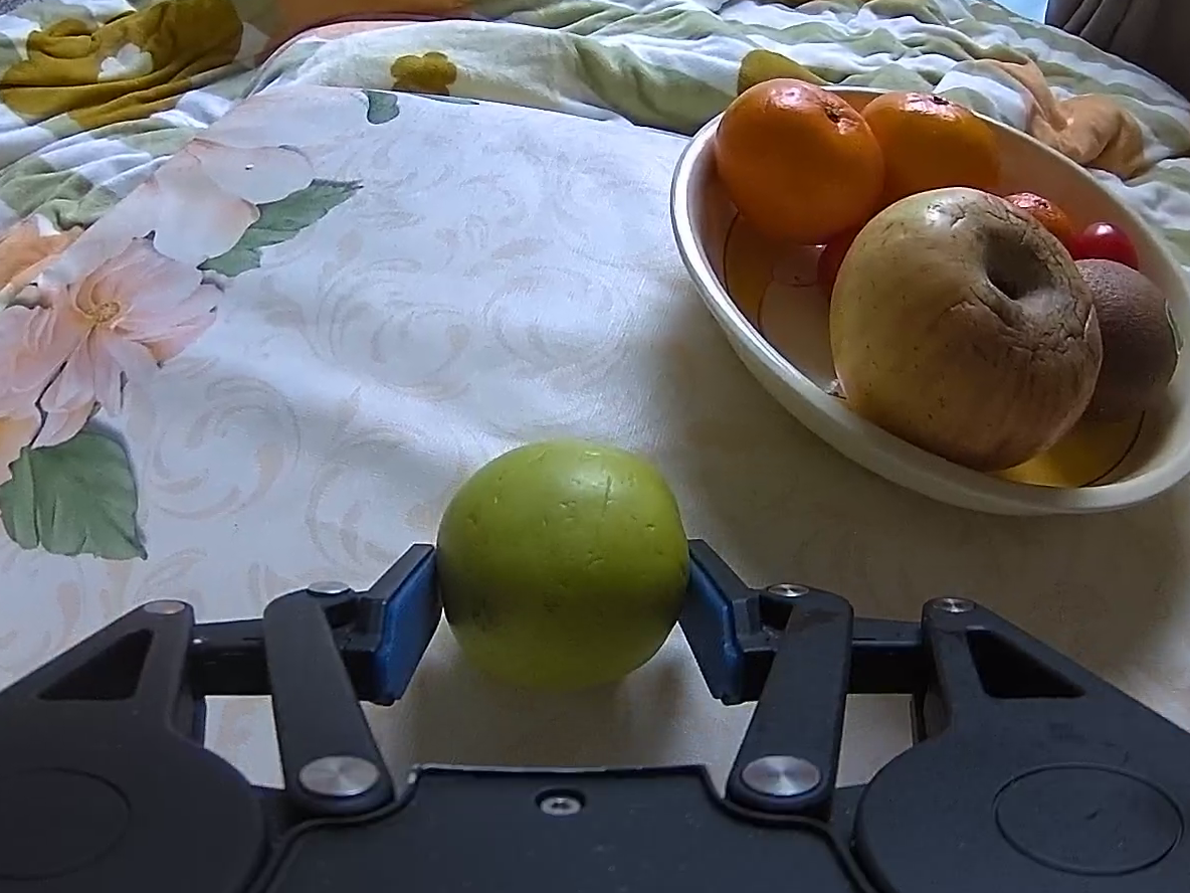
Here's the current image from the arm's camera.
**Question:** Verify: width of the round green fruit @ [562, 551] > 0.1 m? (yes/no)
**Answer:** No.

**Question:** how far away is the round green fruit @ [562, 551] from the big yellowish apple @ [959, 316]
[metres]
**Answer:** Around 0.096 m.

